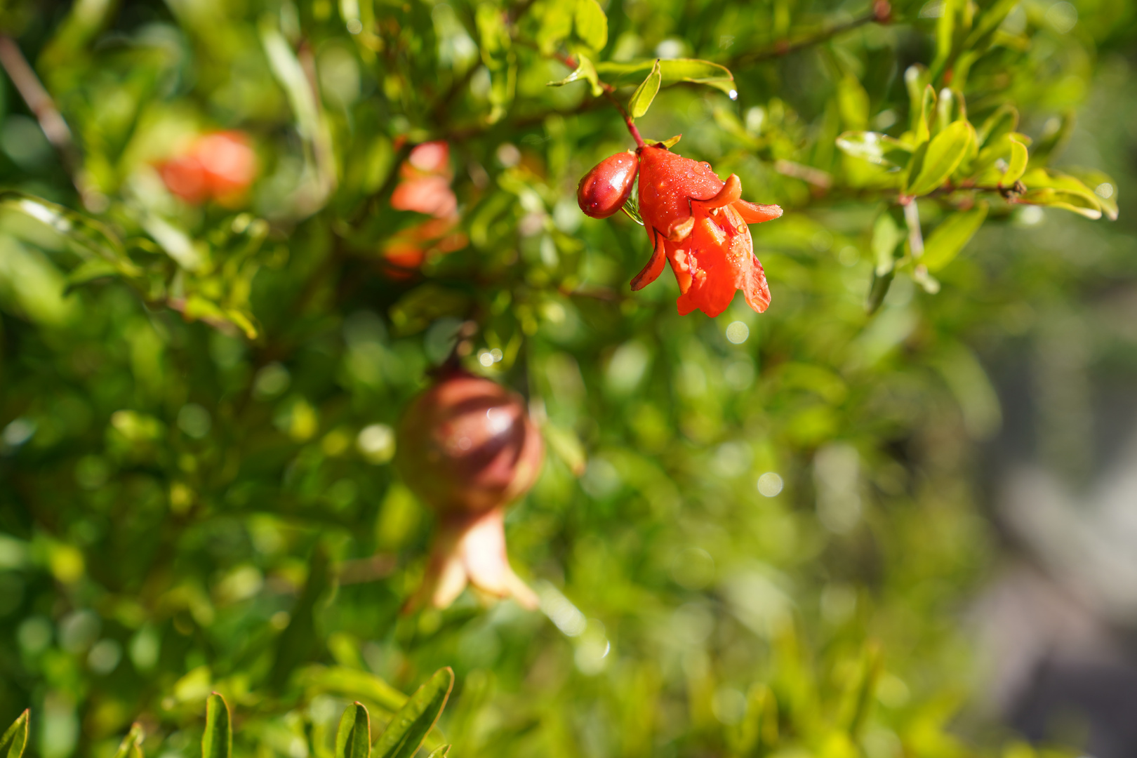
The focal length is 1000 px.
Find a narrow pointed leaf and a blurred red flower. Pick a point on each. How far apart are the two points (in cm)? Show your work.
Narrow pointed leaf: at (667, 71), depth ≈ 21.4 cm
Blurred red flower: at (425, 201), depth ≈ 30.2 cm
Gap across the image ≈ 6.5 cm
Depth gap = 30.2 - 21.4 = 8.8 cm
Total distance = sqrt(gap across the image^2 + depth gap^2) = sqrt(6.5^2 + 8.8^2) = 10.9 cm
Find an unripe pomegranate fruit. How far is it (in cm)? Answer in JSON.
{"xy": [469, 481], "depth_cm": 26.9}
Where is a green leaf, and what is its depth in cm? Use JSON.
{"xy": [302, 618], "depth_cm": 28.2}
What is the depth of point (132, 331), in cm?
35.6
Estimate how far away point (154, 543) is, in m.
0.32
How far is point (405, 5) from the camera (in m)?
0.24
